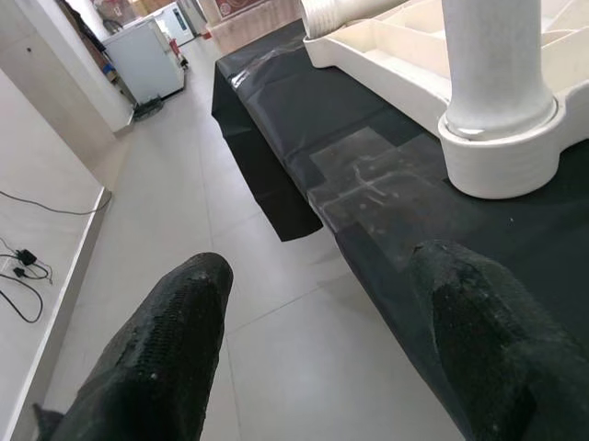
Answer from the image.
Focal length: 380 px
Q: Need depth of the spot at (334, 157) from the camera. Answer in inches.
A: 14
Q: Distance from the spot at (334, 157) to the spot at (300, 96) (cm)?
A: 19
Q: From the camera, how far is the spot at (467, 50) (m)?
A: 0.19
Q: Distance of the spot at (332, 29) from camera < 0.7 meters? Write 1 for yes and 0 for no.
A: 1
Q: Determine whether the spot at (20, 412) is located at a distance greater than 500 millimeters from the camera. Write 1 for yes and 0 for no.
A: 1
